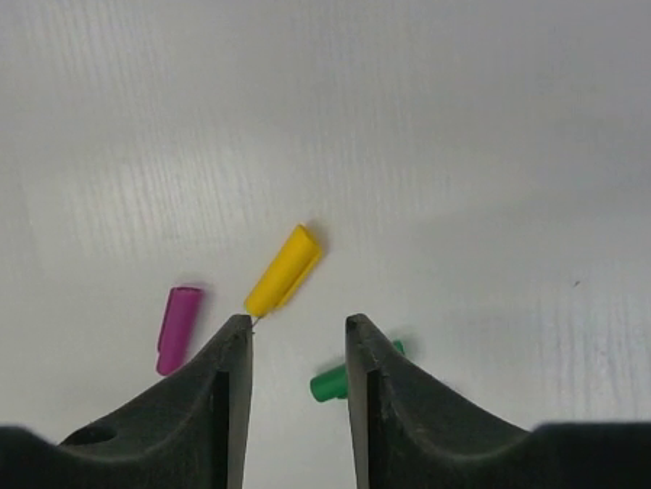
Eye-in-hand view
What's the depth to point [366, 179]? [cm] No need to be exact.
I'd say 22 centimetres.
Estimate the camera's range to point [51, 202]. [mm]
About 247 millimetres.
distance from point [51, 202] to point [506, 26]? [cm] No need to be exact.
About 20 centimetres apart.
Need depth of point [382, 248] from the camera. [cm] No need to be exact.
Depth: 22 centimetres.
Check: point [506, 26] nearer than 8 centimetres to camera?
nope
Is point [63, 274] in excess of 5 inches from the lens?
yep
